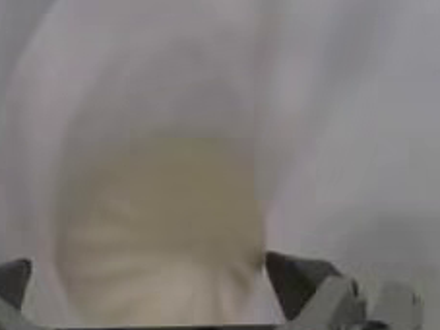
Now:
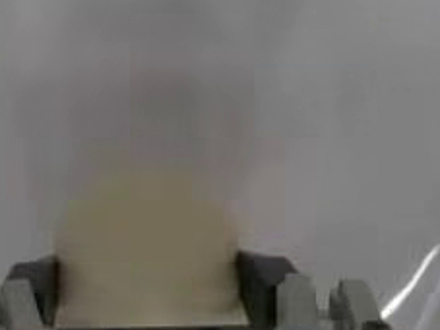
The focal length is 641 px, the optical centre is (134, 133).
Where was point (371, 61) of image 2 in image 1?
out of view
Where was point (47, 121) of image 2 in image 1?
[317, 233]
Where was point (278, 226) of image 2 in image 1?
out of view
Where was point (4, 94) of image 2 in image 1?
[282, 198]
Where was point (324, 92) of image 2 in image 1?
out of view
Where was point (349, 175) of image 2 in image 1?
out of view
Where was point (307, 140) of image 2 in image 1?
out of view
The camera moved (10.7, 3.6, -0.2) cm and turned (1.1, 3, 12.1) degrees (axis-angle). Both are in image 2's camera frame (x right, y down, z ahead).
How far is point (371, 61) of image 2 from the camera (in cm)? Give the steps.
In image 1: out of view, so can't triangulate
Estimated depth ≈ 28.1 cm
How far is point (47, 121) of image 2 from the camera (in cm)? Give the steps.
In image 1: (317, 233)
Lens distortion: small
With the camera's turn undone = (317, 233) rotated by (-1.1, -3, -12.1) degrees = (300, 207)
Disparity in x = 300 - 47 = 253 px
Pixels from centre = 300 - 134 = 166 px
Depth = (focal length · move right - pixels from centre · move ahead) / disparity = (641 · 10.7 - 166 · (-0.2)) / 253 = (6858.7 - (-33.2)) / 253 = 6891.9 / 253 = 27.2 cm
